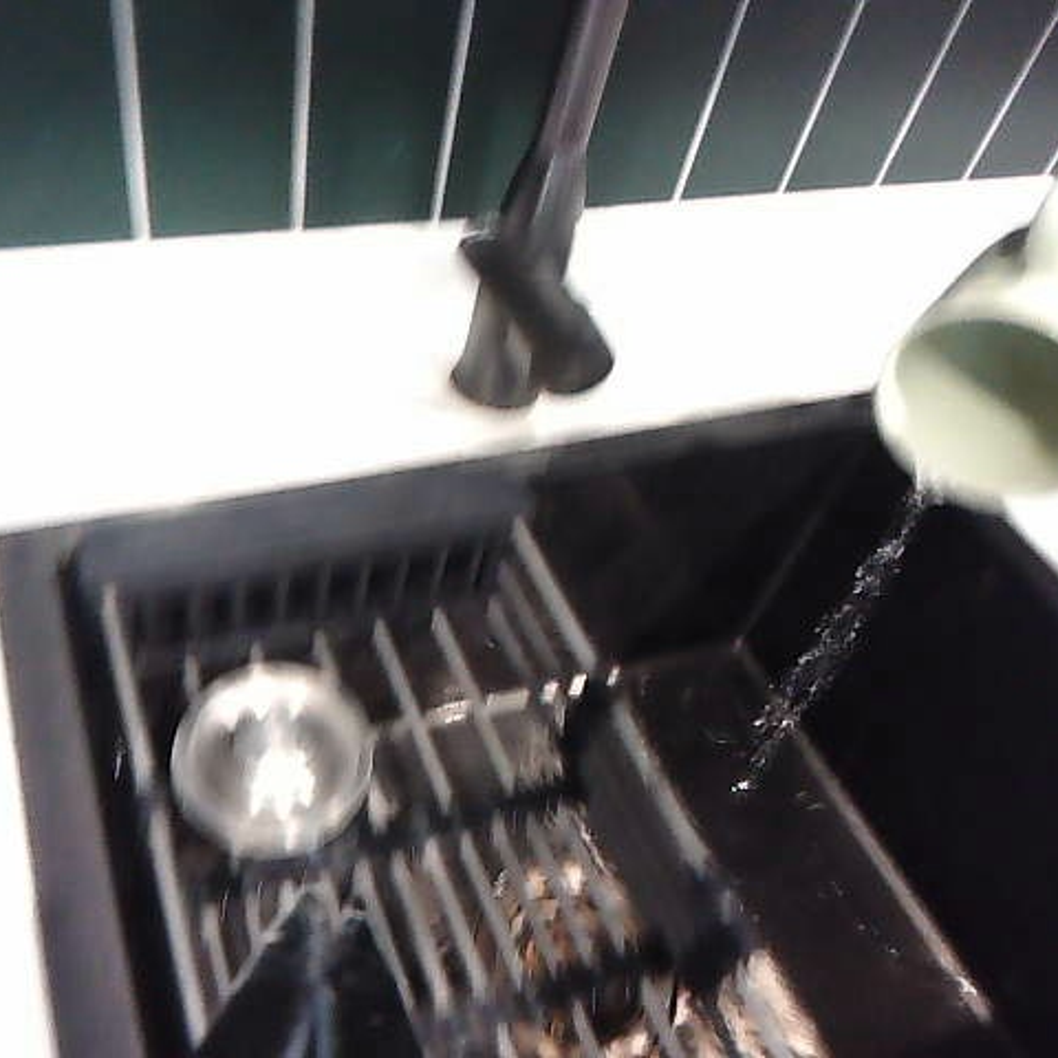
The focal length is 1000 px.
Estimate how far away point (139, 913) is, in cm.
34.5
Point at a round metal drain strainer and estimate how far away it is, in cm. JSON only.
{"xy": [274, 757], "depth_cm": 43.6}
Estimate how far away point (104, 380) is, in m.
0.50
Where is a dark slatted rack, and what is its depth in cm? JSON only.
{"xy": [435, 772], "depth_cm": 45.6}
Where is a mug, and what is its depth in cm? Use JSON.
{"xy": [1008, 386], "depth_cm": 40.0}
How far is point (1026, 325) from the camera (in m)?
0.37
